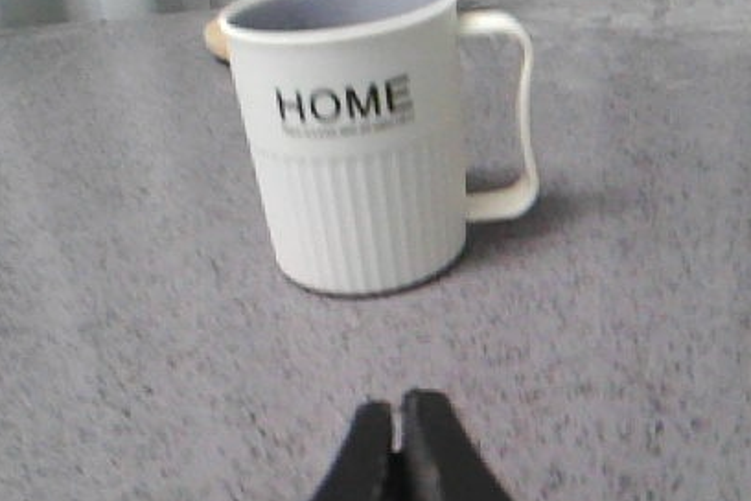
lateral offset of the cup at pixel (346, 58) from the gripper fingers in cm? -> 1.7 centimetres to the left
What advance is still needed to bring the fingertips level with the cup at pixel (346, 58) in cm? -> 17.5 centimetres
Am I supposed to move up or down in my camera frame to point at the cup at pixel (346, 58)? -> up
